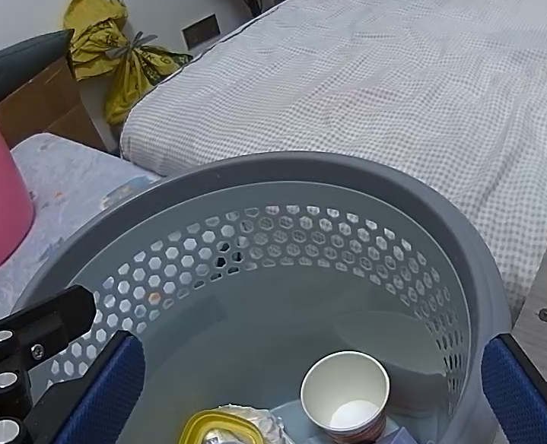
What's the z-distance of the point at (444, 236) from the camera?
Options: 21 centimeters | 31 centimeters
21 centimeters
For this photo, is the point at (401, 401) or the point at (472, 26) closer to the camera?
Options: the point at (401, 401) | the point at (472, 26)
the point at (401, 401)
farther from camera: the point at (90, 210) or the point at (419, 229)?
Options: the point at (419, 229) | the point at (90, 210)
the point at (90, 210)
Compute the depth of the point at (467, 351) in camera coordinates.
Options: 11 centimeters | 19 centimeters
19 centimeters
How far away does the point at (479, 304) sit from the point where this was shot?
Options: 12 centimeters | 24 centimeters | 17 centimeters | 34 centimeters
17 centimeters
